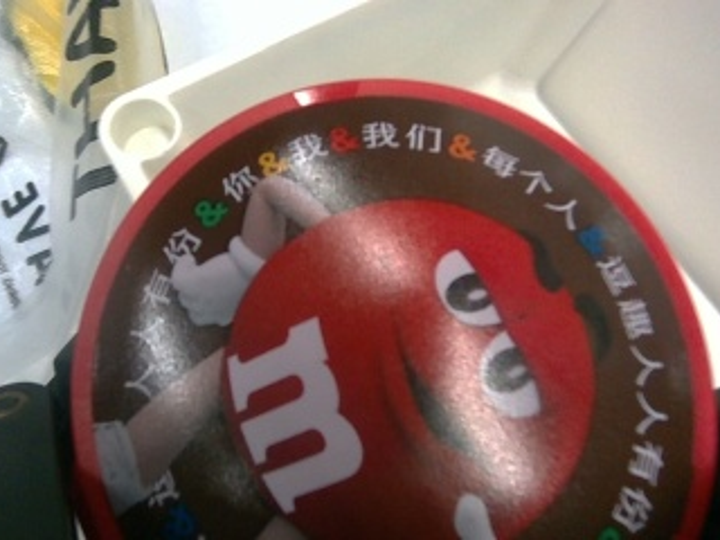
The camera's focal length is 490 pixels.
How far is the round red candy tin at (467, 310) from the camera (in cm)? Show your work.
True size ~ 8.1 cm
Endpoints: (87, 308), (692, 312)
Apparent size = sqrt((692 - 87)**2 + (312 - 308)**2) = 605 px
Depth = focal length * true size / apparent size = 490 * 8.1 / 605 = 6.6 cm
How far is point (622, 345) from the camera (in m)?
0.07
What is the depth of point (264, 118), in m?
0.07
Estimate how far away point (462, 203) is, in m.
0.07
